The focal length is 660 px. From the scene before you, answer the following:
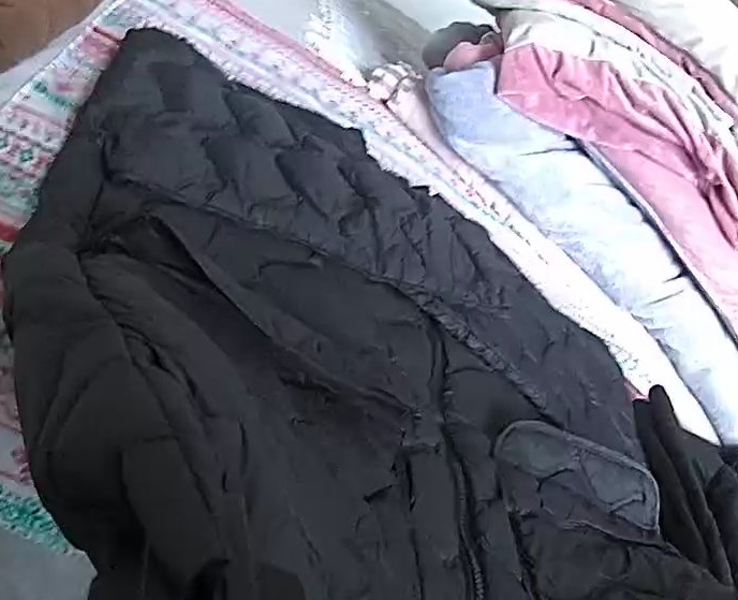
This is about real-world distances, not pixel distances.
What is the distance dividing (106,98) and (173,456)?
306mm

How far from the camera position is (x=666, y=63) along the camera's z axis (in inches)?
26.92

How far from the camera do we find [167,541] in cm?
9.6

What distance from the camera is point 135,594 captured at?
83mm

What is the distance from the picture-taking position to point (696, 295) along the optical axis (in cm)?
77.6

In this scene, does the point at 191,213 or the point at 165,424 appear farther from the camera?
the point at 191,213

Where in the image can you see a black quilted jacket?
[381, 360]

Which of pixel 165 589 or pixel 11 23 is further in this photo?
pixel 11 23

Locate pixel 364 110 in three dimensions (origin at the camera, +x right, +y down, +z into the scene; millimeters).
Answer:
(1, -225, 769)

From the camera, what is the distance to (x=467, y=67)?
2.663 ft

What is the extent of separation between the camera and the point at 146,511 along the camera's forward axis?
0.339 feet

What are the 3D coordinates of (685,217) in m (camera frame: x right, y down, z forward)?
(0.390, -0.104, 0.734)

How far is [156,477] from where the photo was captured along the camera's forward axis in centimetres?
11.1

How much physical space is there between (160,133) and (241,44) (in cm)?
35.0

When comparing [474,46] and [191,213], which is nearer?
[191,213]

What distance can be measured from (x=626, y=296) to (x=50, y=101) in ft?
2.315

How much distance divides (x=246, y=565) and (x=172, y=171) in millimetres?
293

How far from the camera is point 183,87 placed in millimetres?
398
